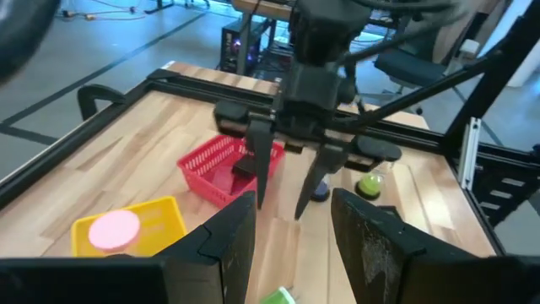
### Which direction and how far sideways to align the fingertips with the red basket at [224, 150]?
3.9 inches to the left

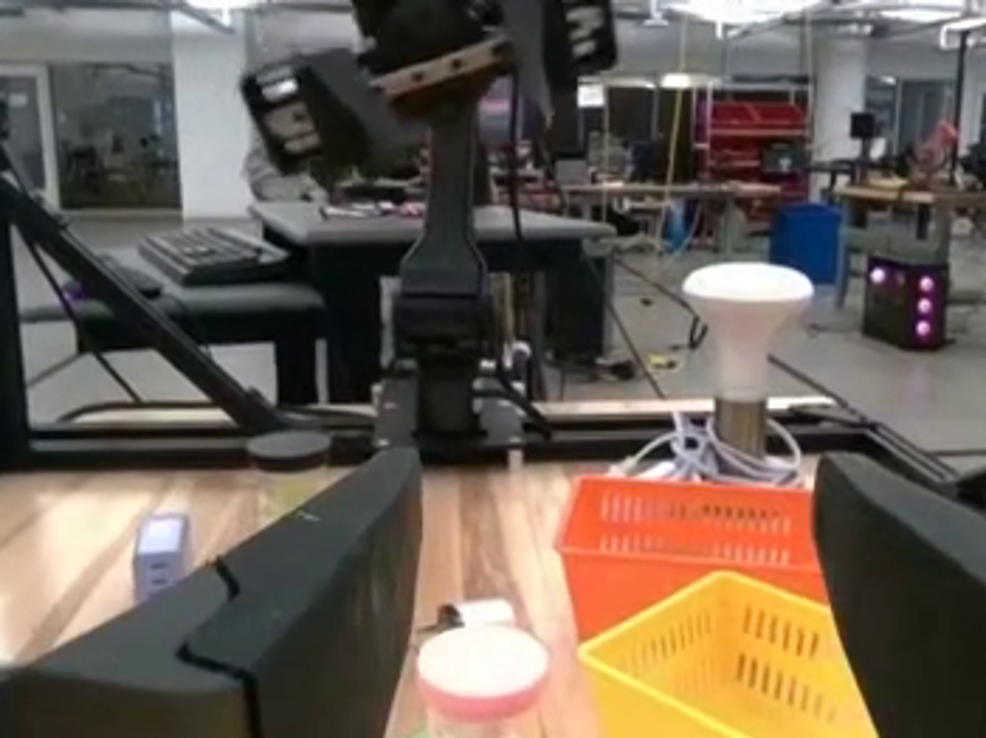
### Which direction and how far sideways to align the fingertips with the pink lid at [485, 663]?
1.1 inches to the left

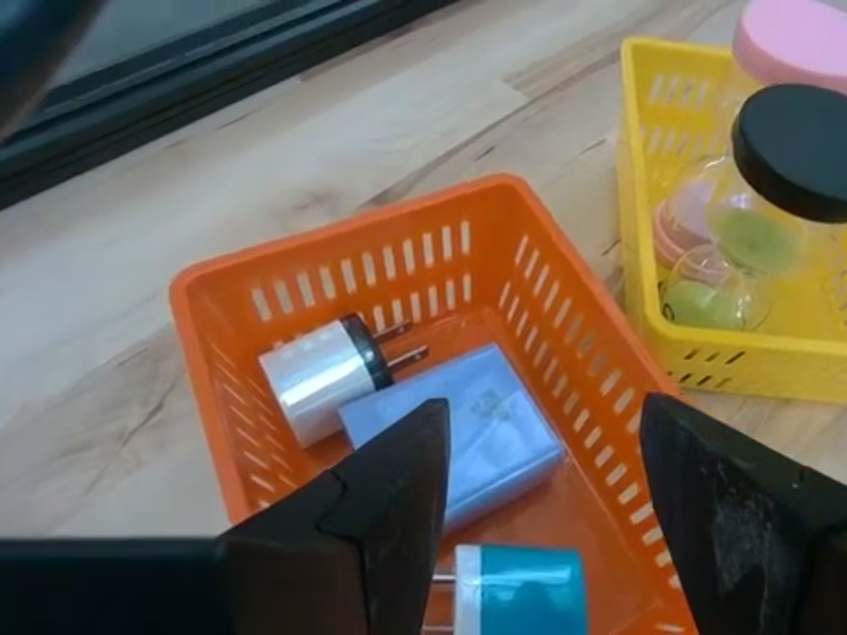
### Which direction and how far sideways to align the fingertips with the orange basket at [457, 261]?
1.0 inches to the left

